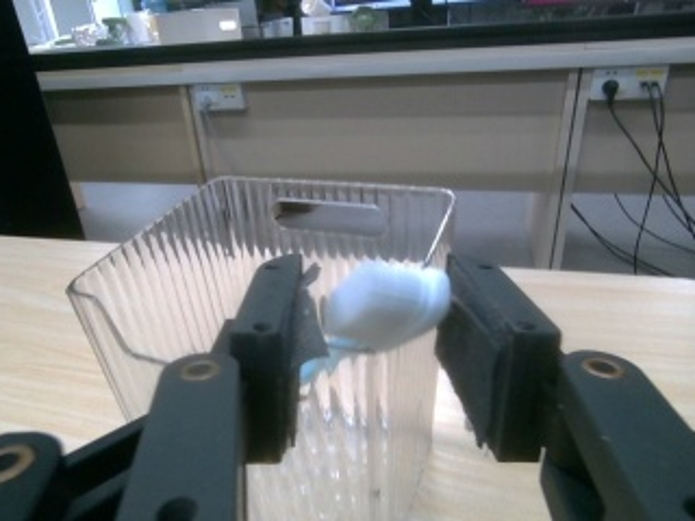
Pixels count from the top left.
Q1. Between the spot at <500, 441> and the spot at <485, 92>, which is further from where the shot was taken? Answer in JSON.
A1. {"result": "spot at <485, 92>"}

Q2. distance camera the spot at <687, 81>
Give it in centimetres. Answer in JSON.
A2. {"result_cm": 118.4}

Q3. Need depth of the spot at <159, 66> from the camera. Give it in centimetres. Answer in JSON.
A3. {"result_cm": 104.5}

